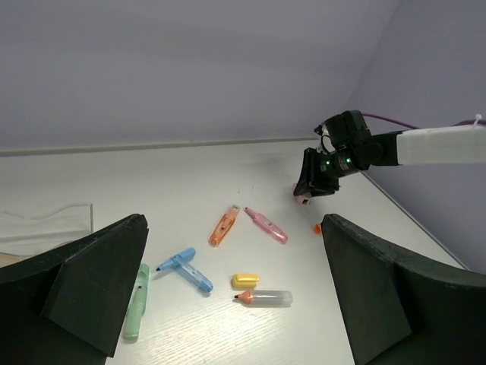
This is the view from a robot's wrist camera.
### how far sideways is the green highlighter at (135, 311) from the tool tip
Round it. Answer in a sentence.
The side offset from the fingertips to the green highlighter at (135, 311) works out to 6 in to the left.

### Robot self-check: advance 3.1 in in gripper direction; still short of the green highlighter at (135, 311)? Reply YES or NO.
NO

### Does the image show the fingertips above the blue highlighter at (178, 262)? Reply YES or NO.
YES.

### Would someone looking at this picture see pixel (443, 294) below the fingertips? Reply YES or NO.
YES.

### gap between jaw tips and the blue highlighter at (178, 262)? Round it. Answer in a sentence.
The gap between the jaw tips and the blue highlighter at (178, 262) is about 15 in.

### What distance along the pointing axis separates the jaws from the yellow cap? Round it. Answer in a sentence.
Depth-wise, along the approach, the yellow cap lies in front of the fingers by 4 in.

